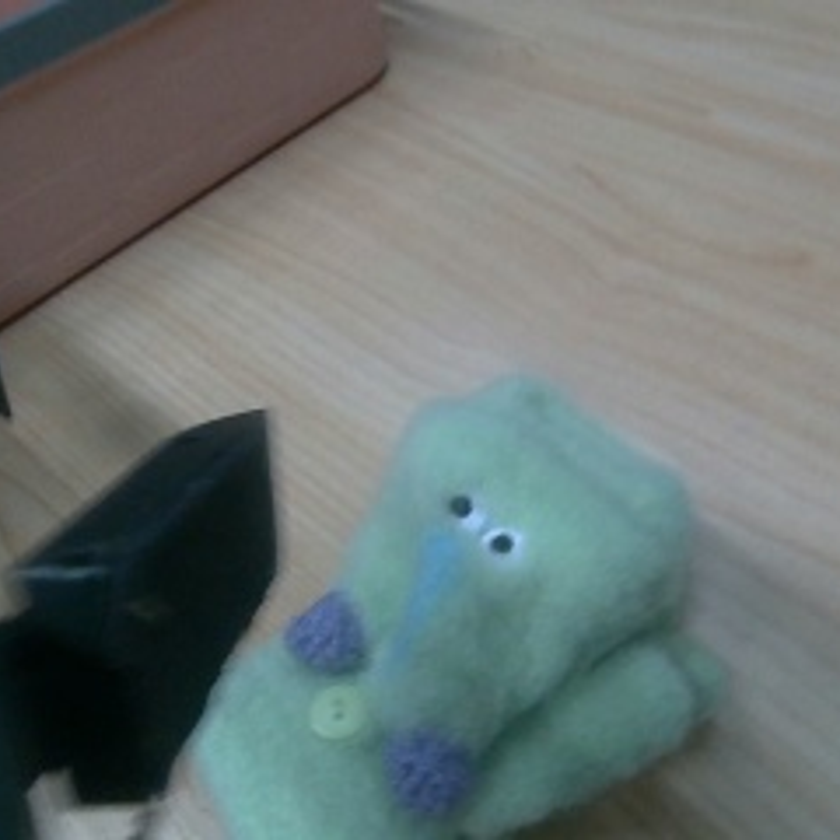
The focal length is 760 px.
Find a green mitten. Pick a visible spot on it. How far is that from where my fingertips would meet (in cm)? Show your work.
Where the fingertips would meet: pixel (566, 463), depth ≈ 11.2 cm
Green mitten: pixel (484, 680), depth ≈ 14.1 cm
Forward = object depth - fingertip depth = 14.1 - 11.2 = 2.9 cm
Right of the fingertips ≈ -1.3 cm
Down from the fingertips ≈ 4.2 cm
Total distance = sqrt(forward^2 + right^2 + down^2) = sqrt(2.9^2 + (-1.3)^2 + 4.2^2) = 5.3 cm
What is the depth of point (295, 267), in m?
0.282
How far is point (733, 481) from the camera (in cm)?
20.8
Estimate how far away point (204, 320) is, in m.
0.270
